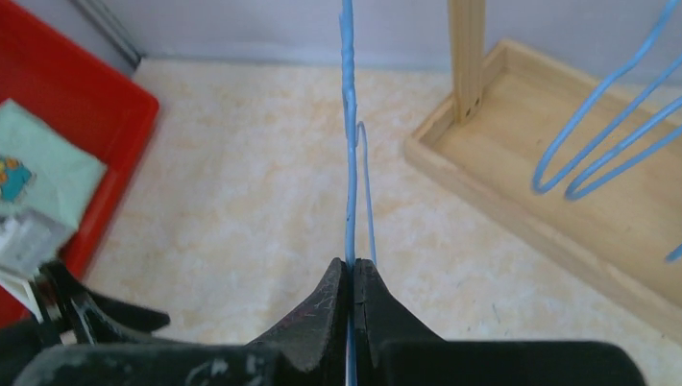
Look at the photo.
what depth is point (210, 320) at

Estimated at 58.3 centimeters.

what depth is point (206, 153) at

Estimated at 72.1 centimeters.

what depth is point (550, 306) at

Estimated at 48.4 centimeters.

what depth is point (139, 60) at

Estimated at 88.8 centimeters.

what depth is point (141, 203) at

Estimated at 70.5 centimeters.

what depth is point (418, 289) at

Estimated at 53.2 centimeters.

